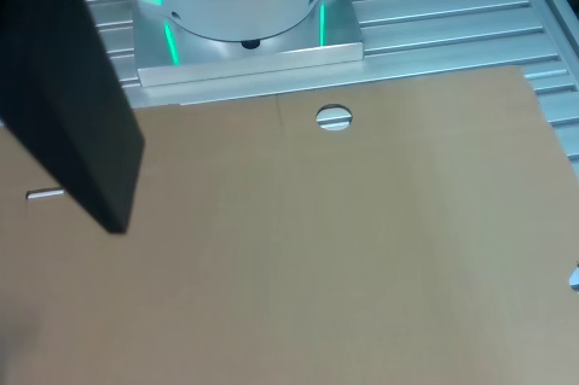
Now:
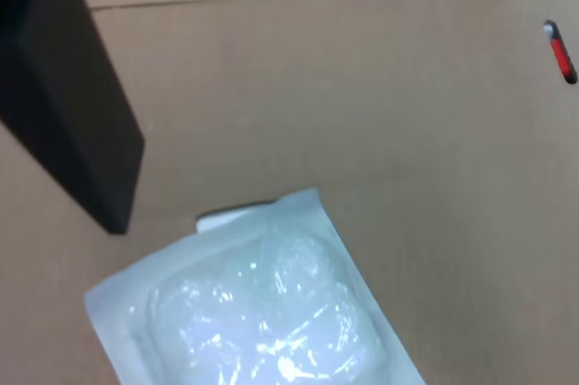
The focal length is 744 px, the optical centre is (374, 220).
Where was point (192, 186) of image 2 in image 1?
out of view
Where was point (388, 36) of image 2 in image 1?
out of view
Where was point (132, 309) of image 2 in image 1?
out of view
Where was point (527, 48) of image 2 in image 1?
out of view
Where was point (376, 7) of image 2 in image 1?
out of view
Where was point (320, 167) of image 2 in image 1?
out of view
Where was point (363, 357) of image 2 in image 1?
out of view
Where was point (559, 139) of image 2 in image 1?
out of view
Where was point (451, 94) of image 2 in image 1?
out of view
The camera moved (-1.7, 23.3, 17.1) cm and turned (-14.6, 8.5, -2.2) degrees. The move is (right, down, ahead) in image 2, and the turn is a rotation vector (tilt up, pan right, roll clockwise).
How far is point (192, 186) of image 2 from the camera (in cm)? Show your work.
Match in image 1: out of view, so can't triangulate
Depth ≈ 22.8 cm
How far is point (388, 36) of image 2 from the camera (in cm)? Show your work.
Match in image 1: out of view, so can't triangulate
Depth ≈ 26.2 cm
